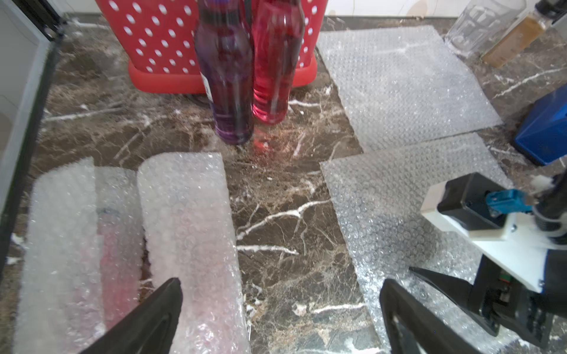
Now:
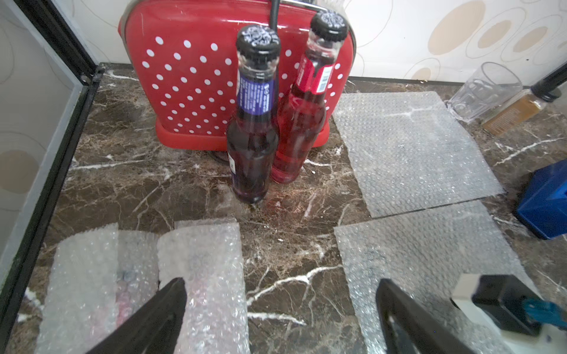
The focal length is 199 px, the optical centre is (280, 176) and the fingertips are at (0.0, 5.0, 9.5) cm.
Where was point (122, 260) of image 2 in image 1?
[101, 193]
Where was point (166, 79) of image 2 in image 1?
out of view
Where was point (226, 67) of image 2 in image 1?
out of view
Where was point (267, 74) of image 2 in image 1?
out of view
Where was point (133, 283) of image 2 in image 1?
[115, 216]
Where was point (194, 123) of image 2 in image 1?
[167, 57]
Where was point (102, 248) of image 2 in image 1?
[77, 181]
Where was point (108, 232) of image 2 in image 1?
[82, 165]
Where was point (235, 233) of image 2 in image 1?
[217, 161]
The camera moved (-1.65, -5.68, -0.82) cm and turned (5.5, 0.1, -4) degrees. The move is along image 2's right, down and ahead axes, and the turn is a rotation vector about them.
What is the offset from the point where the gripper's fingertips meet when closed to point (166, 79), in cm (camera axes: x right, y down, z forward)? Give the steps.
Same point in image 1: out of view, so can't triangulate
Depth by eye: about 20.8 cm
Right of the camera: about -12.0 cm
Down from the camera: about -9.6 cm
Offset = (right, down, depth) - fingertips = (-12.0, -9.6, 20.8) - (0.0, 5.0, 9.5) = (-12.0, -14.6, 11.3) cm
Would closing now pinch that exact spot? no
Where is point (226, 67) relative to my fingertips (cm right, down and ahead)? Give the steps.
Same point in image 1: out of view, so can't triangulate
Depth by eye: about 20.0 cm
Right of the camera: about -5.5 cm
Down from the camera: about -10.4 cm
Offset = (right, down, depth) - fingertips = (-5.5, -10.4, 20.0) - (0.0, 5.0, 9.5) = (-5.5, -15.4, 10.5) cm
Would closing now pinch that exact spot? no
